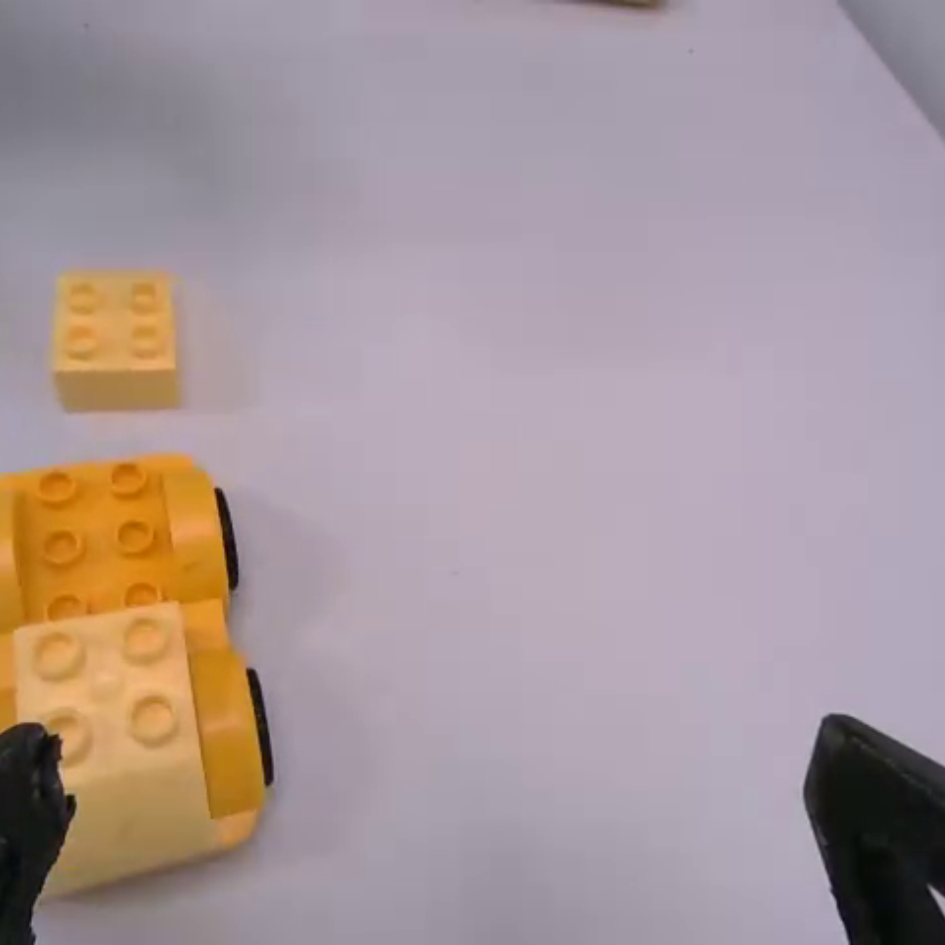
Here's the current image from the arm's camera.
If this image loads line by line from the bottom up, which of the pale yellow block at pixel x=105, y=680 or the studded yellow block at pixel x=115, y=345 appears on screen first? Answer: the pale yellow block
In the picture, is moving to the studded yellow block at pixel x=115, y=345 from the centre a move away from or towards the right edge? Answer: away from
